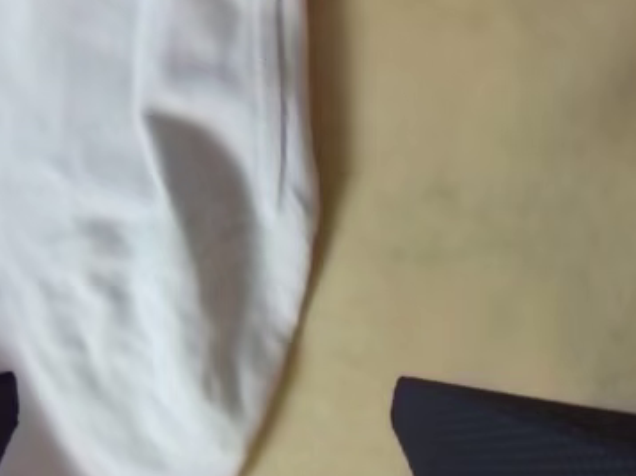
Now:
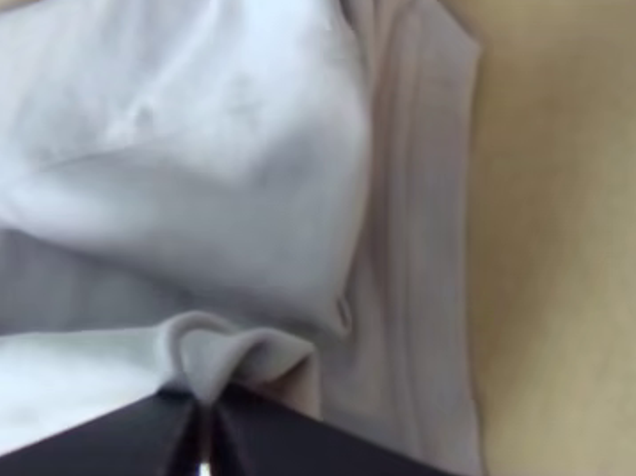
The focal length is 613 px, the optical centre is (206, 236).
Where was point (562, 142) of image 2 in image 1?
out of view
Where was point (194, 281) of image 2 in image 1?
out of view
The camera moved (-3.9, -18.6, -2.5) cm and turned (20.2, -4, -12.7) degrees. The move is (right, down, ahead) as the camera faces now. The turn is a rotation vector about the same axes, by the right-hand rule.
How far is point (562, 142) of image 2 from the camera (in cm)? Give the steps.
Same point in image 1: out of view, so can't triangulate
Depth by eye ≈ 16.9 cm
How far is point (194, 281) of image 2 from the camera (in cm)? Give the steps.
Same point in image 1: out of view, so can't triangulate
Depth by eye ≈ 19.0 cm
